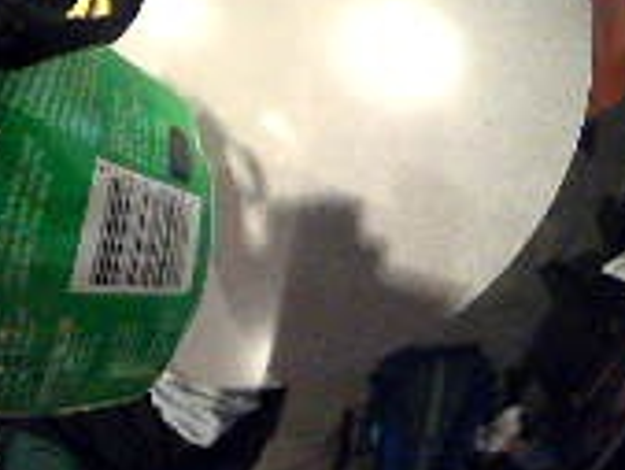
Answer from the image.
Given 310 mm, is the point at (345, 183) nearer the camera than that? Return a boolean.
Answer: true
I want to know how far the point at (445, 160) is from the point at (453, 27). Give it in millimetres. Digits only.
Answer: 57
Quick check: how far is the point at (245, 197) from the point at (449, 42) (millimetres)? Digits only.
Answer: 121
